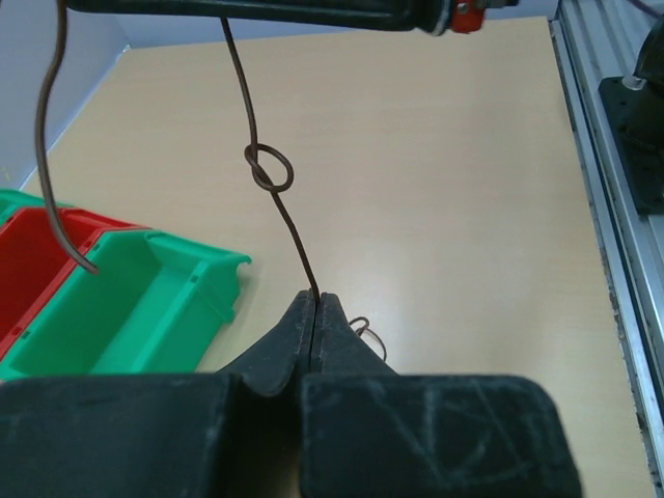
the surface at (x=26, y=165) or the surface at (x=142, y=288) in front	the surface at (x=142, y=288)
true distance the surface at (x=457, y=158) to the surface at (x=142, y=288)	37 cm
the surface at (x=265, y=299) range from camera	40 cm
